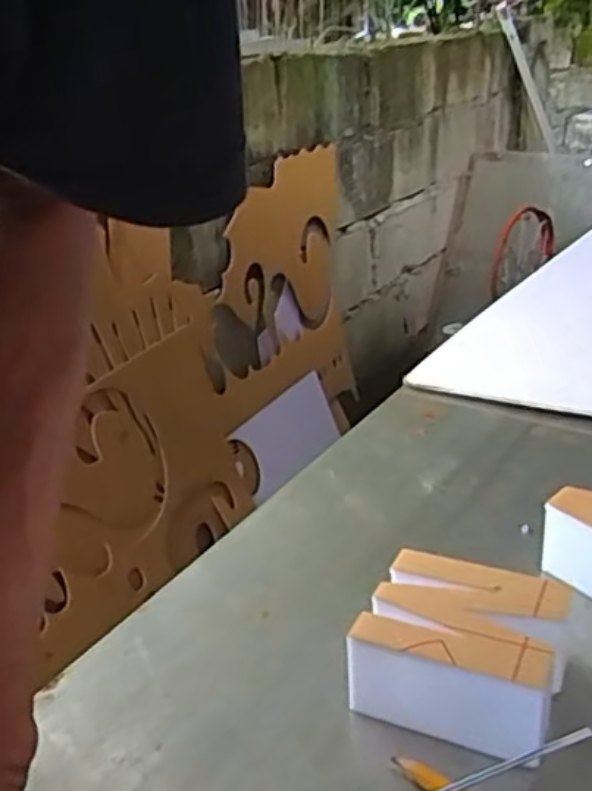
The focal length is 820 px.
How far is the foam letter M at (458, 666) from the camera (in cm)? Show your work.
Edge pixels: (348, 631), (560, 687)
Actual span ≈ 9.8 cm
Span in pixels = √((560 − 348)² + (687 − 631)²) = 219 px
Distance from the camera = focal length × actual span ÷ span in pixels = 820 × 9.8 ÷ 219 = 36.7 cm
